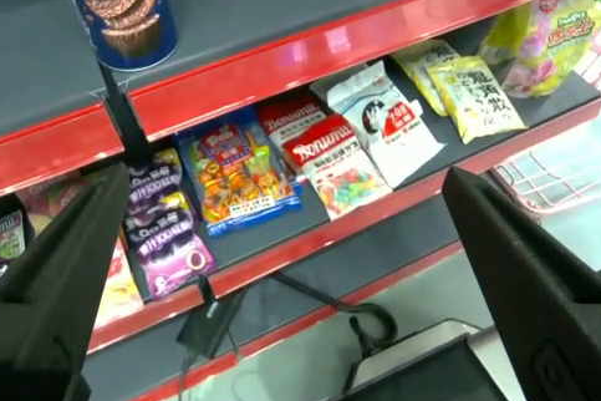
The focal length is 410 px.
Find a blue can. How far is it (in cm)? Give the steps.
Location: (125, 9)
Endpoints: (83, 21), (167, 2)
Apparent size = sqrt((167 - 83)**2 + (21 - 2)**2) = 86 px
Actual size ~ 5.7 cm
Depth = focal length * actual size / apparent size = 410 * 5.7 / 86 = 27.2 cm
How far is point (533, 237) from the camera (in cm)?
9.7
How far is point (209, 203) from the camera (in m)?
0.67
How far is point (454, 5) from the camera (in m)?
0.35
